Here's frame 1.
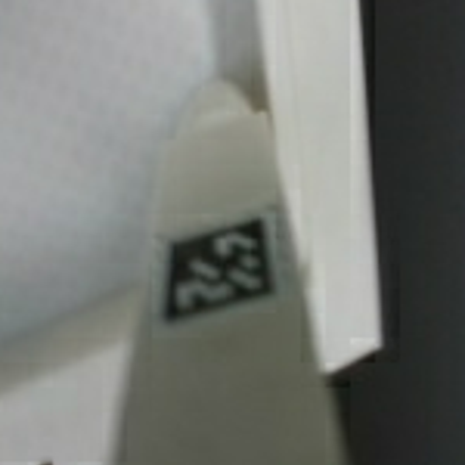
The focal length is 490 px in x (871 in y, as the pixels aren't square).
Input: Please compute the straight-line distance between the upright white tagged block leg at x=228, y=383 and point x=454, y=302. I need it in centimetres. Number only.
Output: 15.9
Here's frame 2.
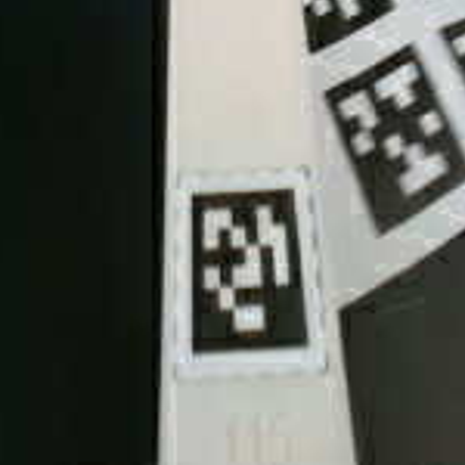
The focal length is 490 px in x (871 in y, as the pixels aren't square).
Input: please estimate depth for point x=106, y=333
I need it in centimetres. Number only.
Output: 18.0
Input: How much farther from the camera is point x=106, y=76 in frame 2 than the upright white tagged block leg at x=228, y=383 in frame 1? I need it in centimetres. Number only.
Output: 14.9
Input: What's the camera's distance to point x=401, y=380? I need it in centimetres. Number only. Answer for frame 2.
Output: 17.9
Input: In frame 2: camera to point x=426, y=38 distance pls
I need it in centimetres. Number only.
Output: 23.8
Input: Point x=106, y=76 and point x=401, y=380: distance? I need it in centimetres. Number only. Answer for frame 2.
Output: 14.4
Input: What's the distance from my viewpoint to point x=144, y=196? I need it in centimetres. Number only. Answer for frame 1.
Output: 18.0
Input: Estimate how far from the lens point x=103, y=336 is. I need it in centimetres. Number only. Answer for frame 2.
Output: 17.9
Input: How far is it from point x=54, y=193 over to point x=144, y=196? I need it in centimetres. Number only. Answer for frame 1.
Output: 3.2
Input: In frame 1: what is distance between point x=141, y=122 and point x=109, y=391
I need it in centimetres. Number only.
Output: 5.4
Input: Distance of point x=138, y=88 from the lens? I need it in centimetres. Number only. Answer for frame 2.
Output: 22.0
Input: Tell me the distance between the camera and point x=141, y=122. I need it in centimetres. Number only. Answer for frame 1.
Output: 17.4
